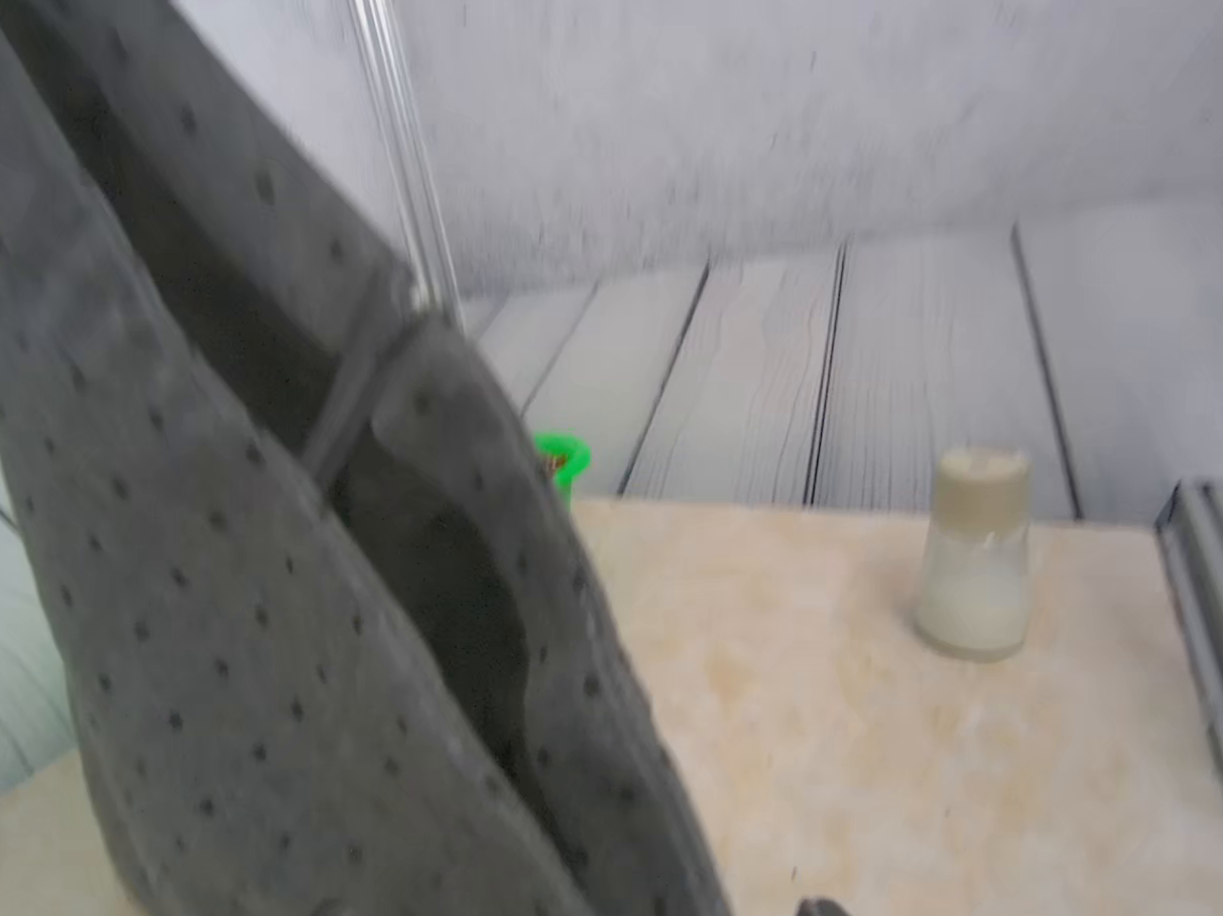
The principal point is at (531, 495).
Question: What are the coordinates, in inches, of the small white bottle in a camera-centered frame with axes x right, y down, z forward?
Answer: (10.0, 1.4, 15.9)

